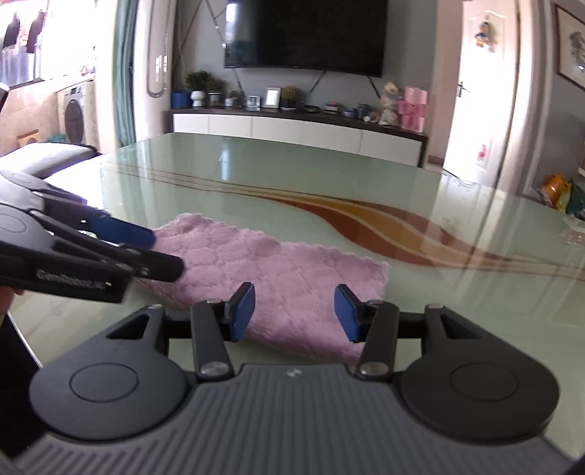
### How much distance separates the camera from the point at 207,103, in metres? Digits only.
2.06

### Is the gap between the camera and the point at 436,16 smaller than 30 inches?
No.

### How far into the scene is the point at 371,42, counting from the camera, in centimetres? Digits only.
143

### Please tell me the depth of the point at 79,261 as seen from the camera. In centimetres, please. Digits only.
9

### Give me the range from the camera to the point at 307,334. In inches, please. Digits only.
6

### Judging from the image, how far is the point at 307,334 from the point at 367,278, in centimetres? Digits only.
8

